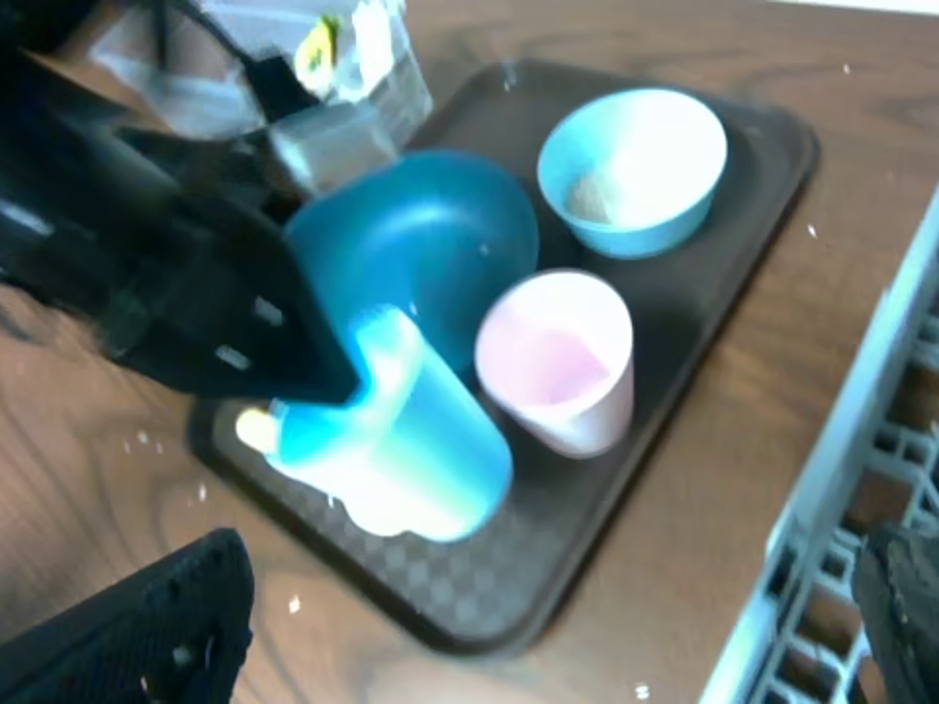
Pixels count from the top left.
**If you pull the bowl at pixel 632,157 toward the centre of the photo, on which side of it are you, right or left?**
Left.

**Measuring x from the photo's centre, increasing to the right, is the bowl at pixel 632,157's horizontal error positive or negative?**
Positive.

